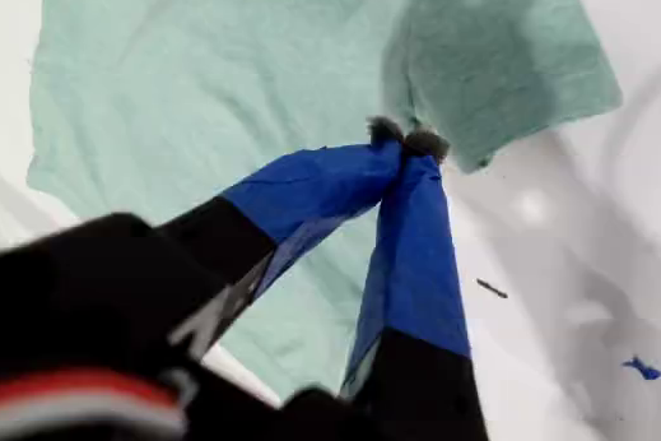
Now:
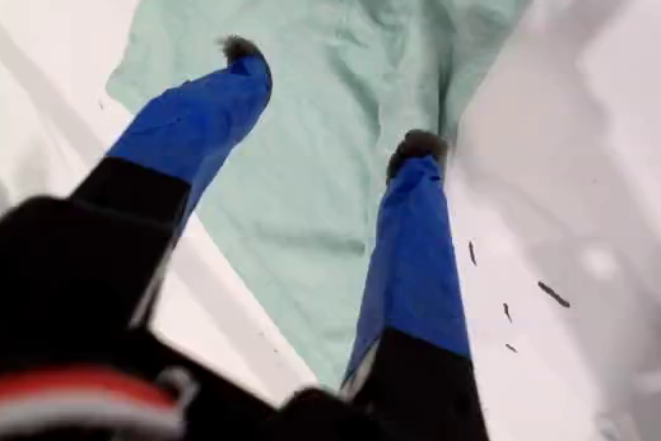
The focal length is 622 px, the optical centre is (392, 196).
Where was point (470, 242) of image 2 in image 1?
hidden
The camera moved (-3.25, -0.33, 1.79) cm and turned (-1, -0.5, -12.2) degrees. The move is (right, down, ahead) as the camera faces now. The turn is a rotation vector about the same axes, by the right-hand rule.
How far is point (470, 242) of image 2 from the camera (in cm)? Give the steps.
In image 1: hidden, so can't triangulate
Estimated depth ~ 29.3 cm
